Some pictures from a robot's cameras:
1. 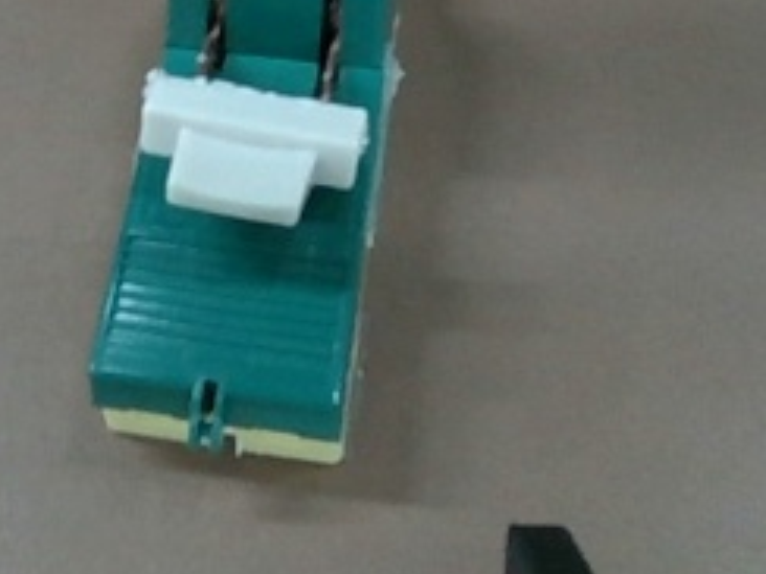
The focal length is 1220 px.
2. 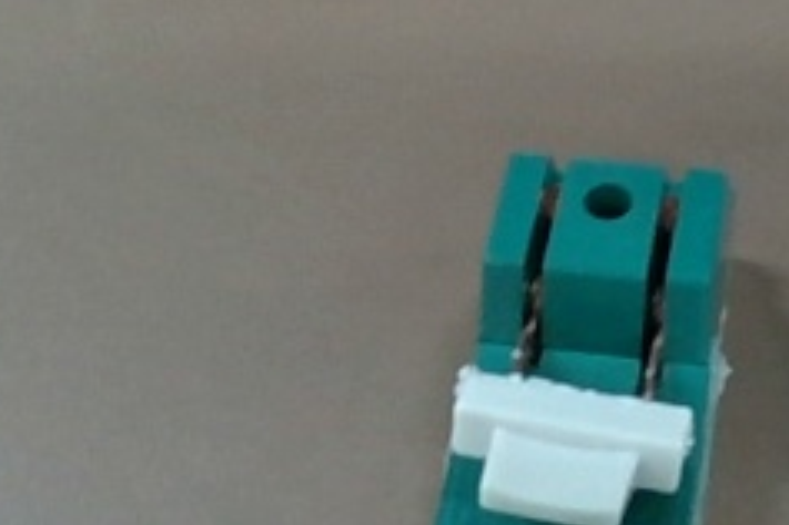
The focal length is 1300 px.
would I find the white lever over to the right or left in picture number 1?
Left.

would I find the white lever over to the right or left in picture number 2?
Right.

